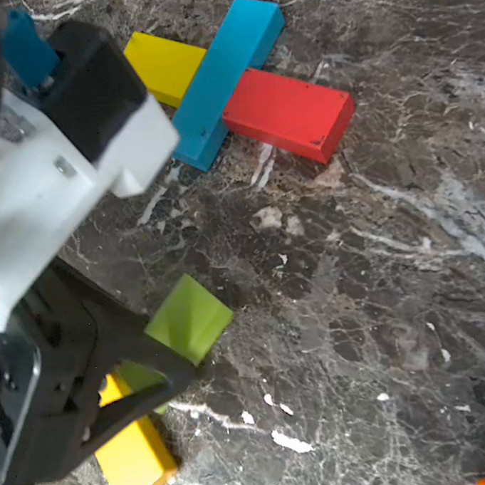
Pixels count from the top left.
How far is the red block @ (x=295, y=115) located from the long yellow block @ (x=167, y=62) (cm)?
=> 9.2 centimetres
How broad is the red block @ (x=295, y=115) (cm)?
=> 3.3 centimetres
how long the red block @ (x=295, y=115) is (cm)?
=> 6.1 centimetres
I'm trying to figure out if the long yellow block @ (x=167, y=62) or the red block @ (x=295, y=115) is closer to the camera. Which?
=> The red block
